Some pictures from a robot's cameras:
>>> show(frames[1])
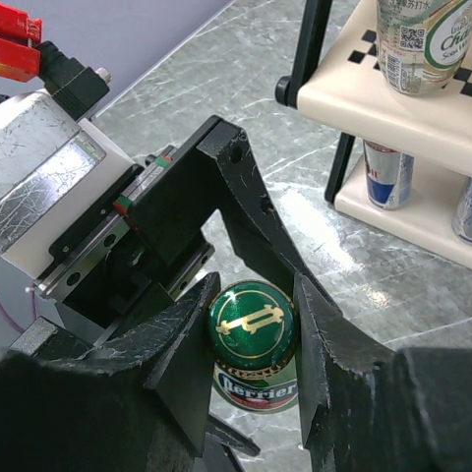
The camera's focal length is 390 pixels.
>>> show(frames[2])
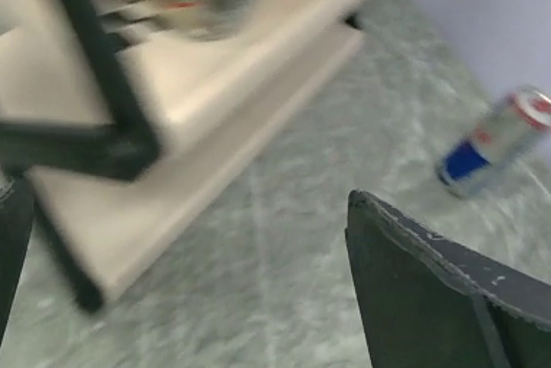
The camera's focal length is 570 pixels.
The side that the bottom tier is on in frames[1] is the right.
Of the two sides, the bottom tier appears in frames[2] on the left.
